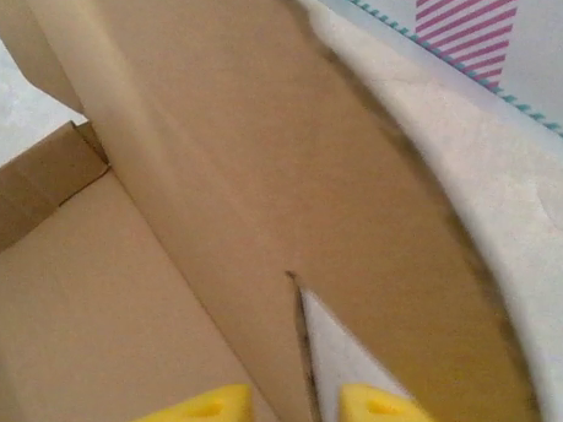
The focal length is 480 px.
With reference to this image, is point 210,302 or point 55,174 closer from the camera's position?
point 210,302

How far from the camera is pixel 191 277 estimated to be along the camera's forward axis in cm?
30.3

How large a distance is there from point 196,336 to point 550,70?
0.284 meters

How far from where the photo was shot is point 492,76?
35.7cm

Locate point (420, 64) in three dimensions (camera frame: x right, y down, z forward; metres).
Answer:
(0.109, -0.115, 0.381)

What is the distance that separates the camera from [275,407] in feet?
0.866

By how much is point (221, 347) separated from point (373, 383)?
0.095m

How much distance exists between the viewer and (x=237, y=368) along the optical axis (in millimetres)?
287

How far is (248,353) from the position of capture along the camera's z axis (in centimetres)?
26.8

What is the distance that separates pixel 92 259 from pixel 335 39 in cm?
26.3

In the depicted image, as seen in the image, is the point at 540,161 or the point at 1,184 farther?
the point at 1,184

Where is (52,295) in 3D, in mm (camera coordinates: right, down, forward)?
(-165, 61, 344)

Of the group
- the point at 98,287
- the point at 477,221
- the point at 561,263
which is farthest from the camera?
the point at 98,287

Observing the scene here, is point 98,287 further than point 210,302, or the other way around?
point 98,287

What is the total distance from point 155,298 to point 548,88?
0.979ft

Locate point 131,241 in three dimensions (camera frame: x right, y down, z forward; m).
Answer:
(-0.109, 0.022, 0.352)

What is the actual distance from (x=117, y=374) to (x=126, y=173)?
129mm

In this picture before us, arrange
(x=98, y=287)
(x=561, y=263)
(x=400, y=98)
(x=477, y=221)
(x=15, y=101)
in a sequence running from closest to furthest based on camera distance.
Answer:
(x=561, y=263), (x=477, y=221), (x=98, y=287), (x=400, y=98), (x=15, y=101)

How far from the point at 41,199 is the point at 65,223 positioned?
2.5 centimetres

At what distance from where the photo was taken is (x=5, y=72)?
493 mm

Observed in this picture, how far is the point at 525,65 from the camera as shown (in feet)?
1.062

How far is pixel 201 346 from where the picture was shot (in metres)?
0.300

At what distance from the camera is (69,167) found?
362 millimetres
